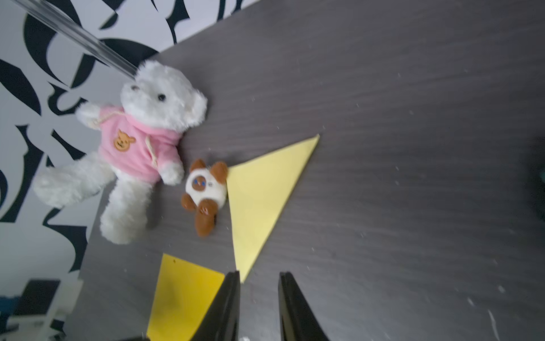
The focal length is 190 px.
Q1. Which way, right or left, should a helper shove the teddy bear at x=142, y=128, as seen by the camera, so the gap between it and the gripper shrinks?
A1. right

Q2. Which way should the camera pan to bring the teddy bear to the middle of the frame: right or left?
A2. left

